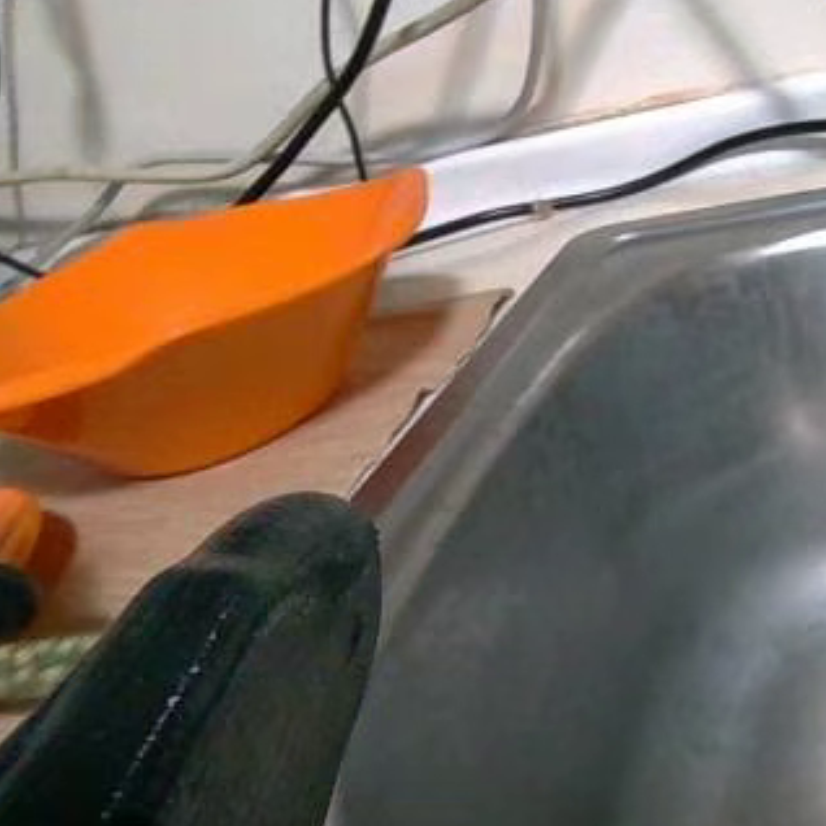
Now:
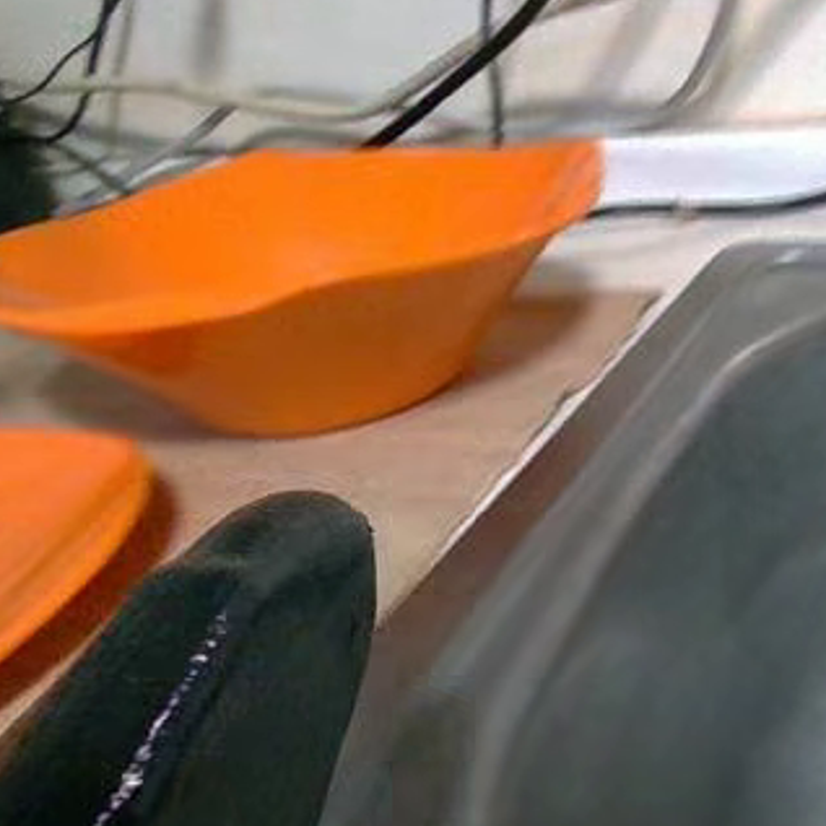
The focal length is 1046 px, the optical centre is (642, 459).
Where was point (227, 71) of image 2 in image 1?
[112, 149]
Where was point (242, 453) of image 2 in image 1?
[152, 492]
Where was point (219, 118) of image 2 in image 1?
[112, 193]
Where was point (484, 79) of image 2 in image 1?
[339, 119]
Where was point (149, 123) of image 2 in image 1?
[52, 207]
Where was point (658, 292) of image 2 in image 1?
[510, 289]
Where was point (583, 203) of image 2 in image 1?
[408, 227]
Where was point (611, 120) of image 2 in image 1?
[466, 136]
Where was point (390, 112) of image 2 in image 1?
[262, 164]
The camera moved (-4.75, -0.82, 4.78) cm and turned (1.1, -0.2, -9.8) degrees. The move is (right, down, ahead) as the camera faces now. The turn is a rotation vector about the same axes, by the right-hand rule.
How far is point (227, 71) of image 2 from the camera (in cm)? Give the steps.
Match in image 1: (112, 149)
Lens distortion: small
Corrected for the turn = (112, 149) rotated by (-1.1, 0.2, 9.8) degrees = (178, 87)
Disparity in x = 178 - 227 = -49 px
Pixels from centre = 178 - 642 = -464 px
Depth = (focal length · move right - pixels from centre · move ahead) / disparity = (1046 · (-4.75) - (-464) · 4.78) / (-49) = (-4968.5 - (-2217.92)) / (-49) = -2750.58 / (-49) = 56.1 cm
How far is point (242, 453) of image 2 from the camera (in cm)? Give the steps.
Match in image 1: (152, 492)
Lens distortion: small
Corrected for the turn = (152, 492) rotated by (-1.1, 0.2, 9.8) degrees = (156, 428)
Disparity in x = 156 - 242 = -86 px
Pixels from centre = 156 - 642 = -486 px
Depth = (focal length · move right - pixels from centre · move ahead) / disparity = (1046 · (-4.75) - (-486) · 4.78) / (-86) = (-4968.5 - (-2323.08)) / (-86) = -2645.42 / (-86) = 30.8 cm
